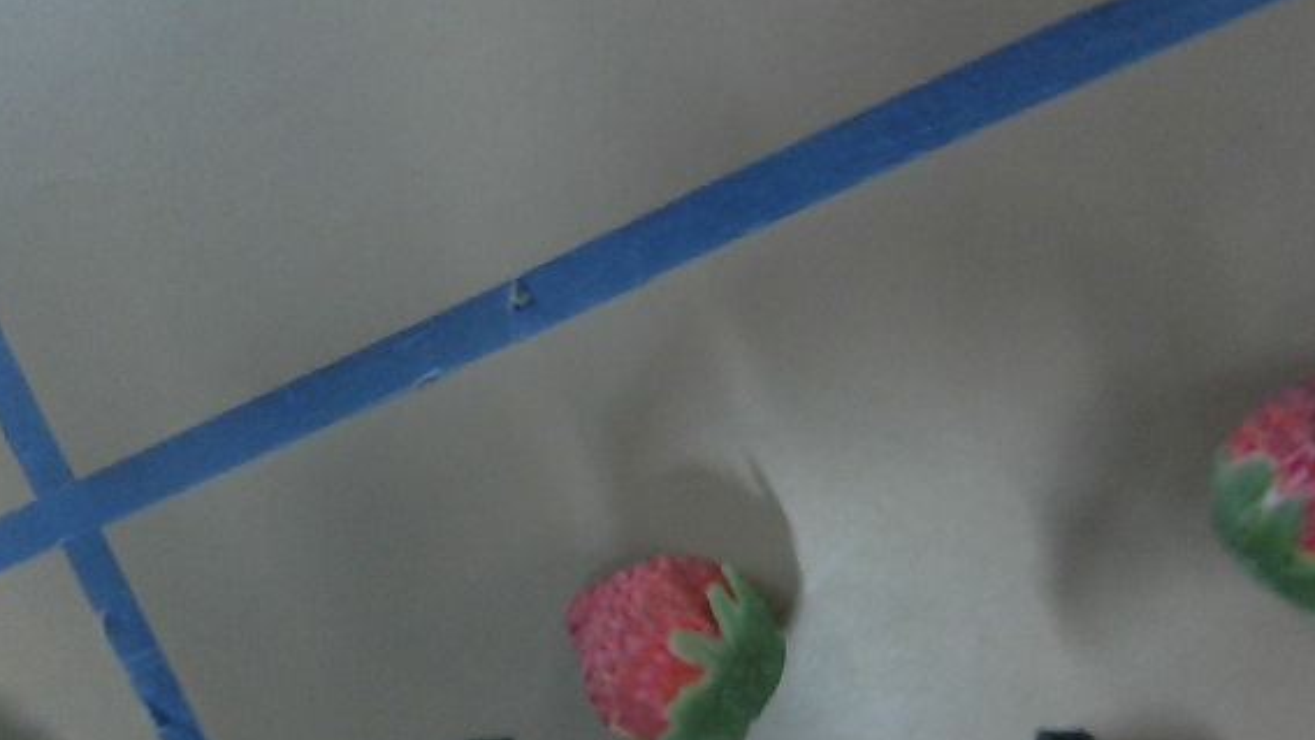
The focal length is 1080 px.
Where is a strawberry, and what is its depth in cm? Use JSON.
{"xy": [678, 643], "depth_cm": 17.5}
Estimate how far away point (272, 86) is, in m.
0.182
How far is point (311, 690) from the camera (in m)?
0.203
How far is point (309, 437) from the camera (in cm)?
19.3
